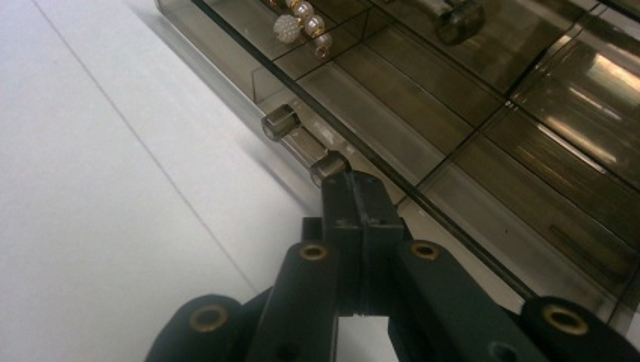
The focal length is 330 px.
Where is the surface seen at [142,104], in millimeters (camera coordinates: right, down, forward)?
(-73, -31, 135)

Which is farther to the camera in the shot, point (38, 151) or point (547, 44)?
point (38, 151)

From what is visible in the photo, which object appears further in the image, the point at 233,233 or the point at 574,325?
the point at 233,233

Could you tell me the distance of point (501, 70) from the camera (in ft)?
0.327

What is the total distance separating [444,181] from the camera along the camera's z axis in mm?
120

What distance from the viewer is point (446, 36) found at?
9.8 centimetres

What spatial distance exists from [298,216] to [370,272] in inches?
1.96

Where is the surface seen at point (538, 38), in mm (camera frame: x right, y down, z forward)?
(59, -38, 88)

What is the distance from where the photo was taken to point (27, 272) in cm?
10.1

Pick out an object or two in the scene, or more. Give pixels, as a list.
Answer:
- small clear bar handle (304,142)

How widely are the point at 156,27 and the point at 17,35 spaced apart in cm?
5.8

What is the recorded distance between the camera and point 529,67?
9.4 centimetres

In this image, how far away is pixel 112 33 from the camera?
6.01 inches

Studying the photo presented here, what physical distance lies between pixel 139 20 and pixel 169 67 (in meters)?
0.036

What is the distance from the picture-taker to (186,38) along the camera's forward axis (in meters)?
0.156

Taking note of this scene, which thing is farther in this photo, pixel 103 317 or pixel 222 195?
pixel 222 195

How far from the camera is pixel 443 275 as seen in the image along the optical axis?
0.060 m

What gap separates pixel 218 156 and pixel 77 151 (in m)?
0.052
